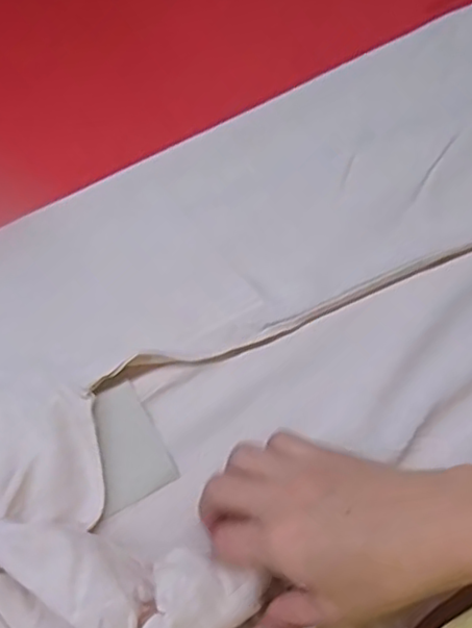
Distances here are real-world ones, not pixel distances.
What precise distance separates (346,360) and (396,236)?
93 mm

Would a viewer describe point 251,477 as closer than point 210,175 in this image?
Yes

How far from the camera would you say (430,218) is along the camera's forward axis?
0.470 metres

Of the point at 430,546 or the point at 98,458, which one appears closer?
the point at 430,546

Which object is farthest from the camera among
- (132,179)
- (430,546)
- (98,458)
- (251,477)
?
(132,179)

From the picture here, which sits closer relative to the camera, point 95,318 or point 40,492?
point 40,492

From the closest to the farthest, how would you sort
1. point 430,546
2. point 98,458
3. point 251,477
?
1. point 430,546
2. point 251,477
3. point 98,458

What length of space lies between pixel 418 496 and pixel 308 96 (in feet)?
0.960

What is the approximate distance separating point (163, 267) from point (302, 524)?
194 millimetres

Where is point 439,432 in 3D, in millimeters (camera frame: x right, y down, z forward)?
(119, 71, 413)

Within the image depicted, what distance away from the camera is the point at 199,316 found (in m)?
0.436

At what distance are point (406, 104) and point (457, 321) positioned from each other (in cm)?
15.5

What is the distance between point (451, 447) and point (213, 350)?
152mm

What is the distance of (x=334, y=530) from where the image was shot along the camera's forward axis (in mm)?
315

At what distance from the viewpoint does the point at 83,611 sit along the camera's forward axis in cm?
33.5

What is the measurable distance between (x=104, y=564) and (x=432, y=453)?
19.8cm

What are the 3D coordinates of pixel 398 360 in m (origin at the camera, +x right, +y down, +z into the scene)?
(0.098, 0.030, 0.430)

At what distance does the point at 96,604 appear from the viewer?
0.337m

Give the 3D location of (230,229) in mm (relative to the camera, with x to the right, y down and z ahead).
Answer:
(-4, -53, 453)

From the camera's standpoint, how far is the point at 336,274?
453mm

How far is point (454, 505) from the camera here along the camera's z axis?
30.9 centimetres

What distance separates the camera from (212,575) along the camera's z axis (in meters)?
0.354

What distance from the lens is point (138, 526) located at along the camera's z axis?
1.269ft
